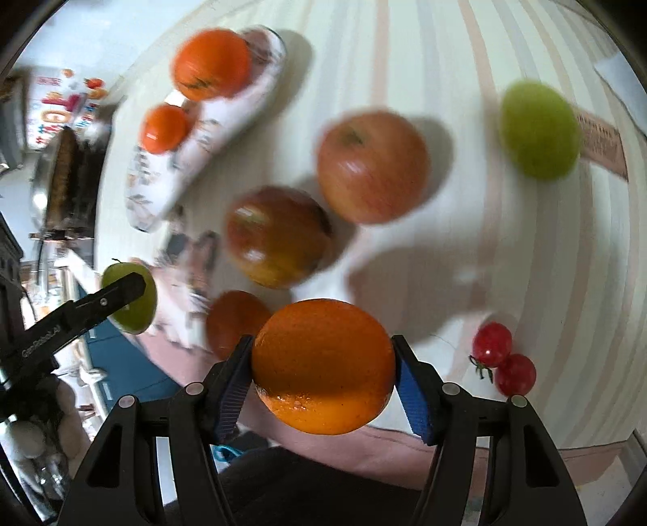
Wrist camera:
Looking at this photo, what's the depth of point (302, 389)? -> 89 millimeters.
Point (441, 158) nearer to the lens than point (243, 162)? Write 1 for yes and 0 for no. -> 1
In this picture, how far from the camera is point (180, 351)? -> 275 millimeters.
Pick the nearer of point (483, 341) and point (328, 437). -> Point (483, 341).
What is the depth value of point (149, 382)? -> 1187 millimeters.
How far is point (302, 389) to point (483, 341)? -> 111 millimeters.
I'm wondering how far point (328, 437) is from point (441, 158). -> 243 millimeters.
